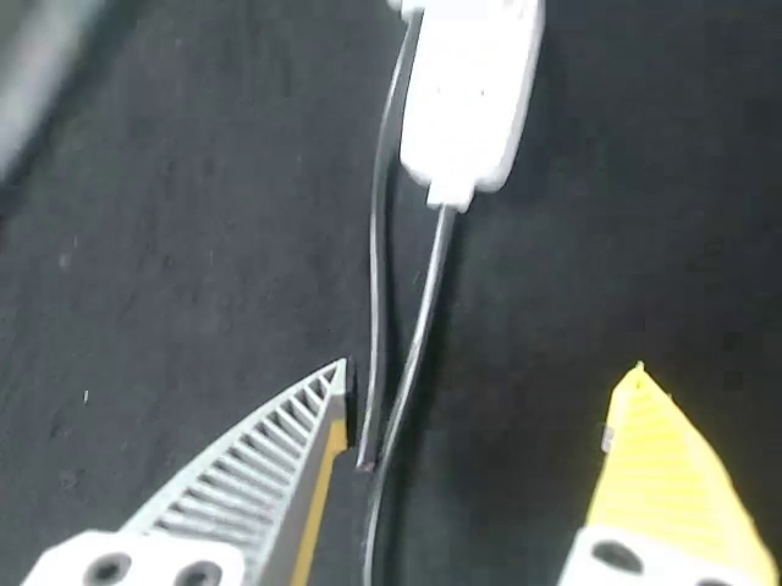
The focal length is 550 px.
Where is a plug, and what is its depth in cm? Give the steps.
Position in the image: (479, 48)
Edge pixels: (410, 87), (526, 111)
Apparent size = sqrt((526 - 410)**2 + (111 - 87)**2) = 118 px
Physical size ~ 3.0 cm
Distance = focal length * physical size / apparent size = 550 * 3.0 / 118 = 14.0 cm
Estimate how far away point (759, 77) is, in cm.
13.8
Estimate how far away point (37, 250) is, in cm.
19.7
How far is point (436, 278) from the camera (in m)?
0.149
